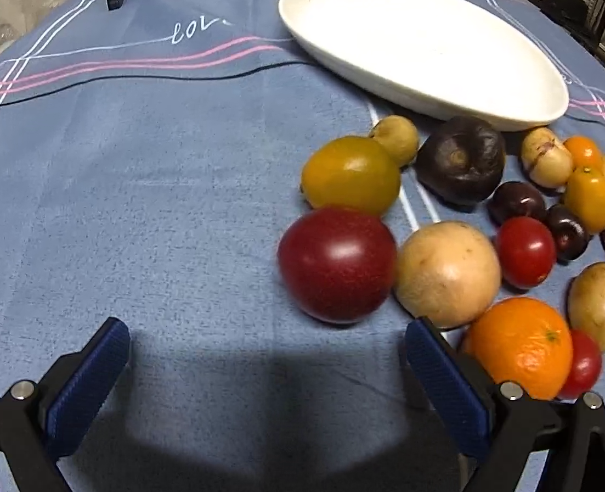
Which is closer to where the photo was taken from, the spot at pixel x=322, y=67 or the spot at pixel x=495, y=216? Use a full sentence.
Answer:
Looking at the spot at pixel x=322, y=67 and the spot at pixel x=495, y=216, the camera sits closer to the spot at pixel x=495, y=216.
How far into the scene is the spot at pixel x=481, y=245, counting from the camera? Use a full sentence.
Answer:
From the lens, the spot at pixel x=481, y=245 is about 11.7 cm away.
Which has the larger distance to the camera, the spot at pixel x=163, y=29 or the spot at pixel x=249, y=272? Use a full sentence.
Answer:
Between the spot at pixel x=163, y=29 and the spot at pixel x=249, y=272, the greater distance from the camera belongs to the spot at pixel x=163, y=29.
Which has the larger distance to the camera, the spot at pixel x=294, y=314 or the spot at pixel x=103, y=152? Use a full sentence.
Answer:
Out of the spot at pixel x=294, y=314 and the spot at pixel x=103, y=152, the one further from the camera is the spot at pixel x=103, y=152.
